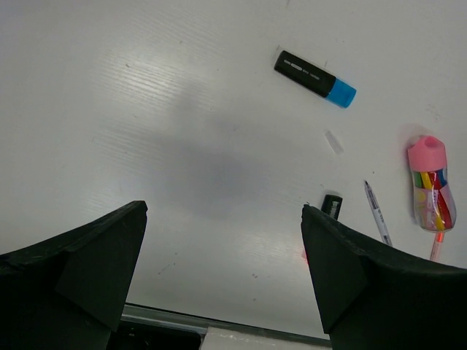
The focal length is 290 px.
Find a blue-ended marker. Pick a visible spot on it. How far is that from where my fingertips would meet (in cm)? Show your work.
Where the fingertips would meet: at (221, 209), depth ≈ 14.9 cm
Blue-ended marker: at (302, 72), depth ≈ 33.3 cm
Ahead = object depth − fingertip depth = 33.3 − 14.9 = 18.4 cm
Right of the fingertips ≈ 8.6 cm
Down from the fingertips ≈ -13.9 cm
Straight-line distance = √(ahead² + right² + down²) = √(18.4² + 8.6² + (-13.9)²) = 24.6 cm
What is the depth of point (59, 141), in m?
0.32
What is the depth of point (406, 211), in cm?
42.5
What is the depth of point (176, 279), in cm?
39.4
